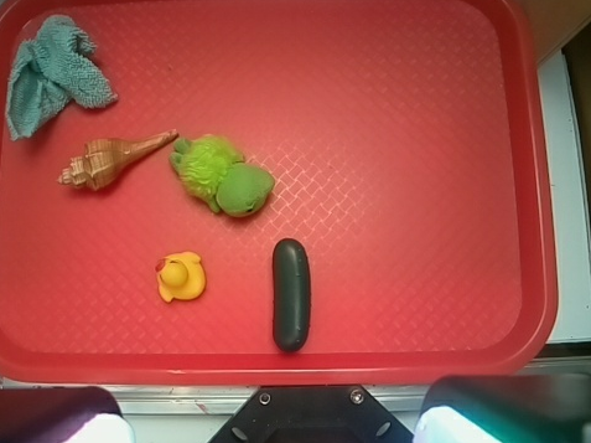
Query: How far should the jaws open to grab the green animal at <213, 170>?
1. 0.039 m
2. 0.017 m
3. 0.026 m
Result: 1
